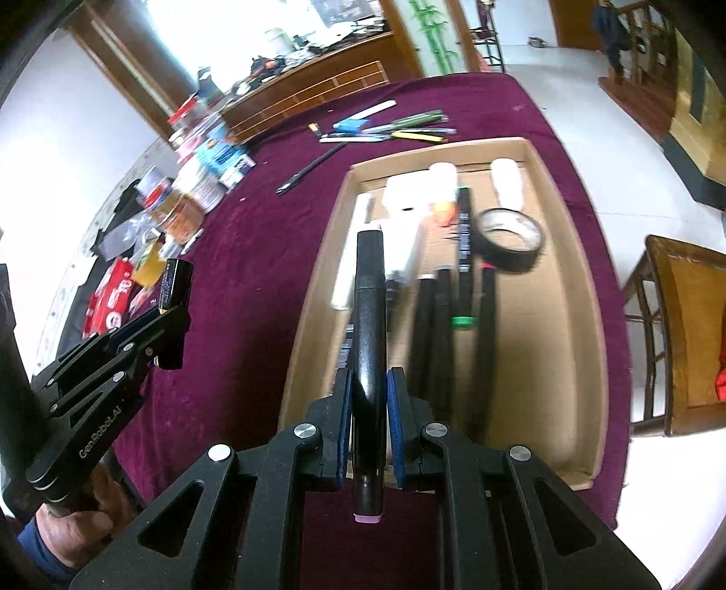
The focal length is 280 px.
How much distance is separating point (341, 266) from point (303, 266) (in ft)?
0.218

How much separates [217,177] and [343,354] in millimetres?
542

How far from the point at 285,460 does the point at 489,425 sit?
0.465 feet

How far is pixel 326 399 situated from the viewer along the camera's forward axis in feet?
0.334

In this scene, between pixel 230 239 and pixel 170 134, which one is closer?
pixel 230 239

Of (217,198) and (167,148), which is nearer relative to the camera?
(217,198)

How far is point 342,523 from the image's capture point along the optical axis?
0.164 meters

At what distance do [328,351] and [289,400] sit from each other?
2.30 inches

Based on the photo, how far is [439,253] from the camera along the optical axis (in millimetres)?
234

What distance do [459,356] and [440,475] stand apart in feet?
0.425

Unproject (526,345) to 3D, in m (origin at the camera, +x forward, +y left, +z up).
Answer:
(0.169, -0.112, -0.026)

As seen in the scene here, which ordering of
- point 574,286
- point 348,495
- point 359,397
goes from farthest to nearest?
point 348,495 → point 574,286 → point 359,397

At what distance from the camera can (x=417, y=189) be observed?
25.4 centimetres

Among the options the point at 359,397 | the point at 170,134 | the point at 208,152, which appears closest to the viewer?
the point at 359,397

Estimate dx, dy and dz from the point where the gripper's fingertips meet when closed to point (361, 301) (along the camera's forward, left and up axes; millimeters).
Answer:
(0, 2, 39)

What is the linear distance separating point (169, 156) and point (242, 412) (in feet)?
6.383

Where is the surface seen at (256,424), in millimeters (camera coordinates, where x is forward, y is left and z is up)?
(236, 102, -112)

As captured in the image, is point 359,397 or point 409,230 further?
point 409,230

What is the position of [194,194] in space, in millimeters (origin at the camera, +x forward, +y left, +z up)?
(471, 354, 236)

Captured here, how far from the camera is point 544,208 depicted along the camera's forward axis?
205 millimetres

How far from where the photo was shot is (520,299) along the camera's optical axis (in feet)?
0.608

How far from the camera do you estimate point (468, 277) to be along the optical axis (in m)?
0.196

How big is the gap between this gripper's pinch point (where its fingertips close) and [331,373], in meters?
0.104

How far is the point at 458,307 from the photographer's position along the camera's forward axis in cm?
18.9

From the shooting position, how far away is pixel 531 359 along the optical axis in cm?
16.3

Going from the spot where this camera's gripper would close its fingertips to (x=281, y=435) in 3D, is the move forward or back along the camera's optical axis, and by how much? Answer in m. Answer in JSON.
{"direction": "back", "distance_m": 0.053}

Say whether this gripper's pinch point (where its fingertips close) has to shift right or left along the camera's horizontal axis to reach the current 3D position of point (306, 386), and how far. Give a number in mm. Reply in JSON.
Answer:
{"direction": "left", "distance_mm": 46}
